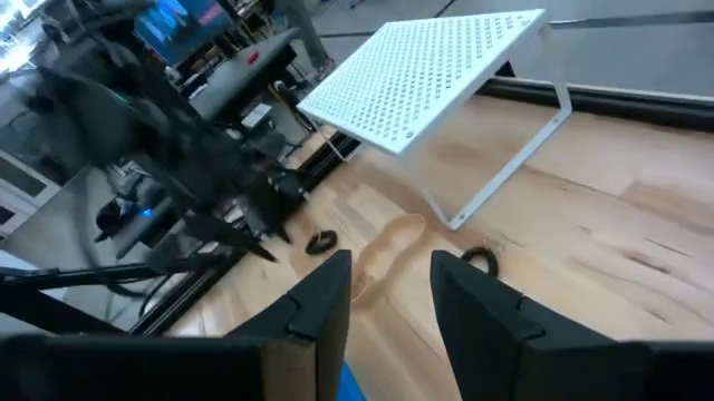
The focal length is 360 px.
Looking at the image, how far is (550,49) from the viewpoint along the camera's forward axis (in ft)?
1.323

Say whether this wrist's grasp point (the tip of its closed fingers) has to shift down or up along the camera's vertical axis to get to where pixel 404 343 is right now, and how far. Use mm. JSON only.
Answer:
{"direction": "down", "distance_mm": 127}

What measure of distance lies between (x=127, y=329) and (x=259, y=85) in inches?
27.29

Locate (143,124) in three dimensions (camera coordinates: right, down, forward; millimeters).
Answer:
(-179, -66, 299)

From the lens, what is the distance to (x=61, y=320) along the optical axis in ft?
1.862

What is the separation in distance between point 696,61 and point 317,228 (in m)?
1.736

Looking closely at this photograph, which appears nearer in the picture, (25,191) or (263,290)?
(263,290)

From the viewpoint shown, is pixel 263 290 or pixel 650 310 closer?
pixel 650 310

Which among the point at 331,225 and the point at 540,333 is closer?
the point at 540,333

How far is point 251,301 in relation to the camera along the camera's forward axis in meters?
0.567

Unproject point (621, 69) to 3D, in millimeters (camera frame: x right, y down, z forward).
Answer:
(1181, -599, 1608)

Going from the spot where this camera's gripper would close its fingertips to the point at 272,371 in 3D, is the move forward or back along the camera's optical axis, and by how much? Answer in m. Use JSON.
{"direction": "back", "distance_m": 0.070}

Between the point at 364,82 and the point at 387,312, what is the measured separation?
0.312 m

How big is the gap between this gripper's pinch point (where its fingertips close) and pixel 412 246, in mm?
351

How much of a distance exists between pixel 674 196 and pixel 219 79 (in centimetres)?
123.3

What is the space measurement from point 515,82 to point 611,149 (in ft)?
0.625

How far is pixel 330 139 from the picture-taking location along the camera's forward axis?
729 mm

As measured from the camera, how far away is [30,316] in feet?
1.775

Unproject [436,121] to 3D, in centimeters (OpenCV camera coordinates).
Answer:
(7.8, -8.0, 35.8)

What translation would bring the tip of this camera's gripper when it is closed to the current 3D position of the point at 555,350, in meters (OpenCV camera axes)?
(0.017, 0.002, -0.059)

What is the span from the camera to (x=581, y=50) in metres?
1.843

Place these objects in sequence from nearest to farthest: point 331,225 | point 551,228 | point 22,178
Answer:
point 551,228 → point 331,225 → point 22,178

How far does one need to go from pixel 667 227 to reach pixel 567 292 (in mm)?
98

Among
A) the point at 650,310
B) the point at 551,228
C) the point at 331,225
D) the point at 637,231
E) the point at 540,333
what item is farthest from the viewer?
the point at 331,225

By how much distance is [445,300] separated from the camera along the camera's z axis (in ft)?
0.299

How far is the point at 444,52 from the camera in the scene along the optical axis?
0.434m

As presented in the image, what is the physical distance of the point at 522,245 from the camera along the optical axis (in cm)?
36.9
